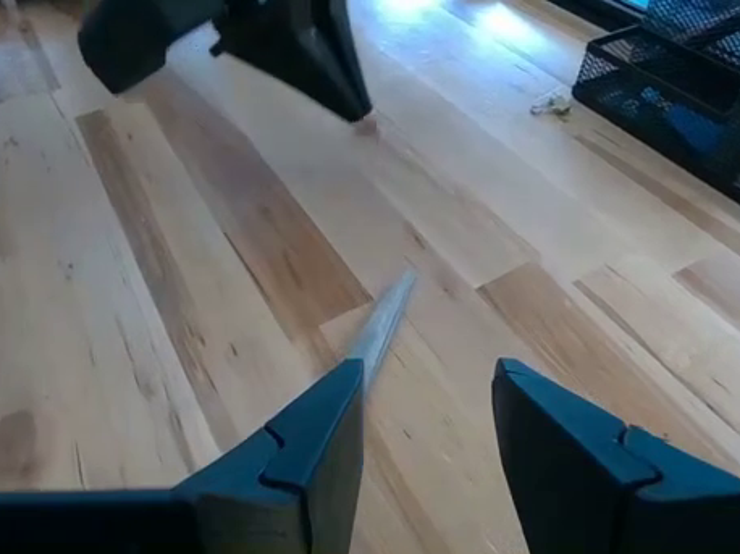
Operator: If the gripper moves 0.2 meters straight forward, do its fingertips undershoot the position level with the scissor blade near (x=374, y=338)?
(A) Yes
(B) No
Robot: B
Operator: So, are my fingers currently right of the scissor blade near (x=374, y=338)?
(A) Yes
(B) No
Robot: A
